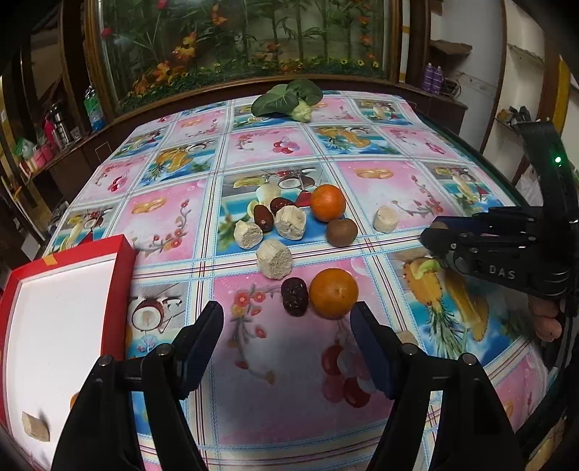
In the photo, is the dark red date further right or further left than the red tray at <119, 286>? Return JSON. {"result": "right"}
Relative position in the image: is the red tray at <119, 286> right or left of the brown kiwi-like fruit at <342, 232>? Return JSON. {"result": "left"}
In the picture, would the red tray at <119, 286> be moved right or left to get to the leafy green vegetable? Return JSON. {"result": "right"}
In relation to the dark red date, is the round pale slice right or left in the image? Return JSON. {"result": "right"}
To end up at the leafy green vegetable, does the round pale slice have to move farther from the camera or closer to it? Return JSON. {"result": "farther"}
Does moving the leafy green vegetable to where the red tray at <119, 286> is mean moving it farther from the camera or closer to the camera? Return JSON. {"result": "closer"}
Measured from the camera, is the brown kiwi-like fruit at <342, 232> closer or farther than the leafy green vegetable? Return JSON. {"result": "closer"}
